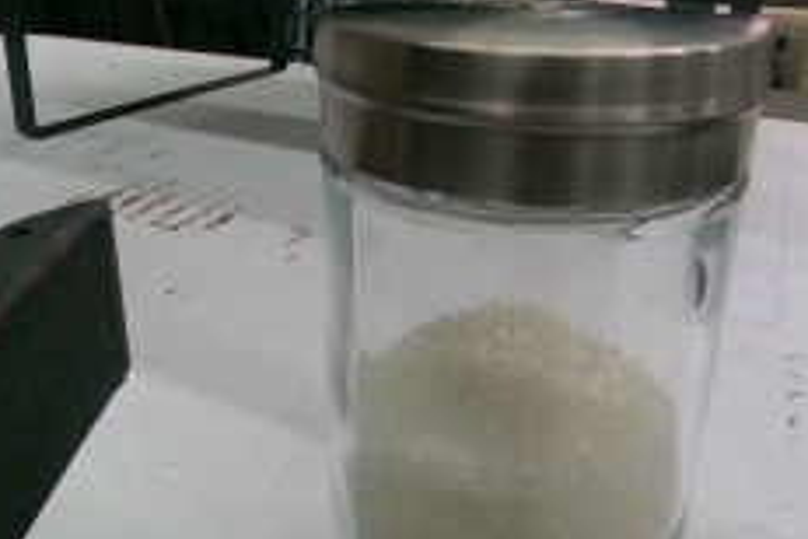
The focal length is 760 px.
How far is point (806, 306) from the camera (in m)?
0.233
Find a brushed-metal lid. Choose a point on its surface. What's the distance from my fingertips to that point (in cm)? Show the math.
Where the fingertips would meet: at (475, 239), depth ≈ 11.2 cm
Brushed-metal lid: at (526, 103), depth ≈ 6.4 cm
Ahead = object depth − fingertip depth = 6.4 − 11.2 = -4.8 cm
Right of the fingertips ≈ 0.0 cm
Down from the fingertips ≈ -1.5 cm
Total distance = √(ahead² + right² + down²) = √((-4.8)² + 0.0² + (-1.5)²) = 5.0 cm
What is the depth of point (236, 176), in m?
0.335
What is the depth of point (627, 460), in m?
0.079
